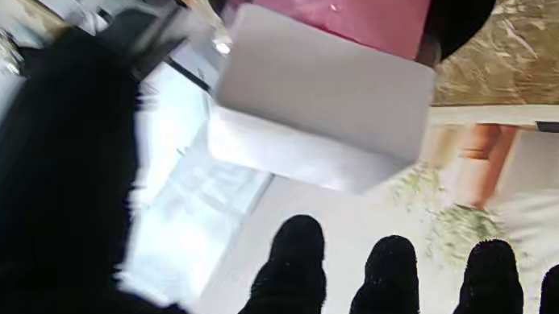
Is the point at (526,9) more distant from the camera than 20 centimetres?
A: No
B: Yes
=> B
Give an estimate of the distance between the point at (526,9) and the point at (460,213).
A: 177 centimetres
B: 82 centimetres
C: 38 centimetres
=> C
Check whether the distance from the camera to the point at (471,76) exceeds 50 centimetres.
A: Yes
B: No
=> A
